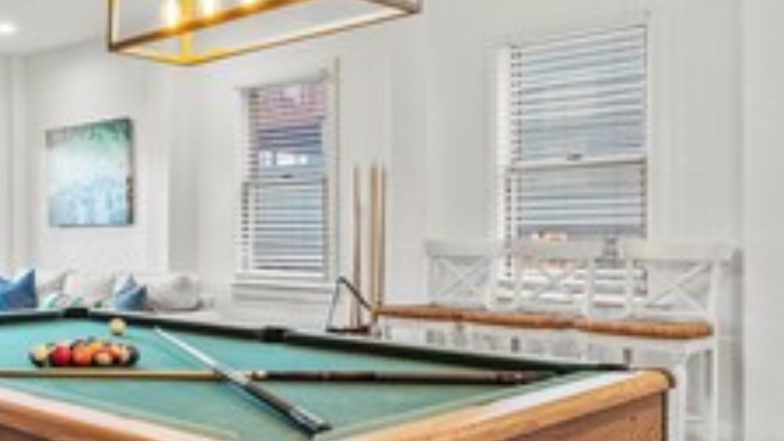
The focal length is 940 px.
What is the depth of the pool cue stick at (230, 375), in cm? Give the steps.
Opposite edges: (157, 326), (324, 433)
True size: about 43.6 cm
Size in the image = sqrt((324 - 157)^2 + (433 - 326)^2) = 198 px
Depth = focal length * true size / size in the image = 940 * 43.6 / 198 = 207.0 cm
